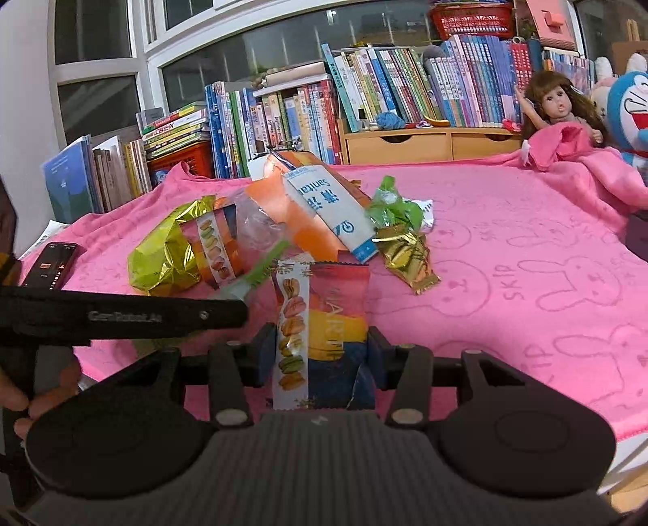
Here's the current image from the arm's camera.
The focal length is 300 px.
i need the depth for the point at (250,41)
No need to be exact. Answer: About 854 millimeters.
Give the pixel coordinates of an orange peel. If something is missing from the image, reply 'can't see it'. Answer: can't see it
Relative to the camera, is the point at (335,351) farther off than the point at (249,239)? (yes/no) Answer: No.
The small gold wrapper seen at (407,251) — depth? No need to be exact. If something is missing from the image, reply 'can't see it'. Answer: About 238 millimeters.
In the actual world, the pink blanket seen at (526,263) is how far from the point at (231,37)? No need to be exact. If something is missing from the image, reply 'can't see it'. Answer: About 1106 millimeters.
